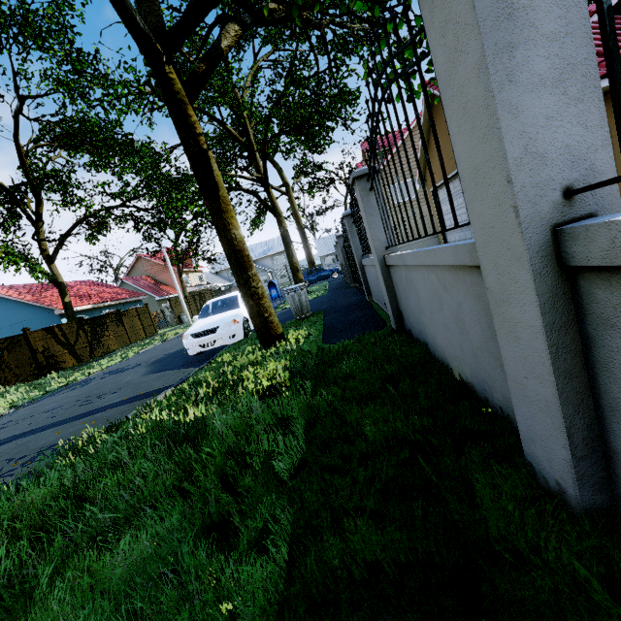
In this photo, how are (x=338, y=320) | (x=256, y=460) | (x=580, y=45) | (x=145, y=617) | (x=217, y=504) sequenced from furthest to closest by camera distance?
(x=338, y=320) → (x=256, y=460) → (x=217, y=504) → (x=145, y=617) → (x=580, y=45)

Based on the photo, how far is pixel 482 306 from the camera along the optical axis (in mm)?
1935

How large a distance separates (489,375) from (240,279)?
4634mm

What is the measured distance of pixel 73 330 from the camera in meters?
17.8

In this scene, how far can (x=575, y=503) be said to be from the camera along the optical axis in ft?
4.30

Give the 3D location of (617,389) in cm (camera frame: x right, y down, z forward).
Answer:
(107, 28, 108)

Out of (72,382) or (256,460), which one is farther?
(72,382)

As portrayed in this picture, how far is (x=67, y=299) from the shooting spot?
19062 mm

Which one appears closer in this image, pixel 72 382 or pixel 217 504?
pixel 217 504

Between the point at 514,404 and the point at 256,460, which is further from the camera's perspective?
the point at 256,460

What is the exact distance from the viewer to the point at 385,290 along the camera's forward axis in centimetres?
487

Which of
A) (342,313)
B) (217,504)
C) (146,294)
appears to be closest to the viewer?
(217,504)

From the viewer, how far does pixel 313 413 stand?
292 cm

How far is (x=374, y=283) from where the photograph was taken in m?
7.21

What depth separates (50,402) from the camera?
8711 millimetres

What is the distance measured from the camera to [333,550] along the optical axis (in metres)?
1.48

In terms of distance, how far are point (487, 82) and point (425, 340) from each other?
2978 millimetres

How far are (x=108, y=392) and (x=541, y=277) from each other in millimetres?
8871

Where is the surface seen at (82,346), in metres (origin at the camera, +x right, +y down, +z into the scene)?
(-13.32, 2.13, 18.17)

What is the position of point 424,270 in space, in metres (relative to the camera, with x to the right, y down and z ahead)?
(1.08, -0.38, 2.94)

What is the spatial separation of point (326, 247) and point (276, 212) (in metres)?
41.8

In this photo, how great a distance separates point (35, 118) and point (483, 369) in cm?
2005

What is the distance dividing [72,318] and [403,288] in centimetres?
2183
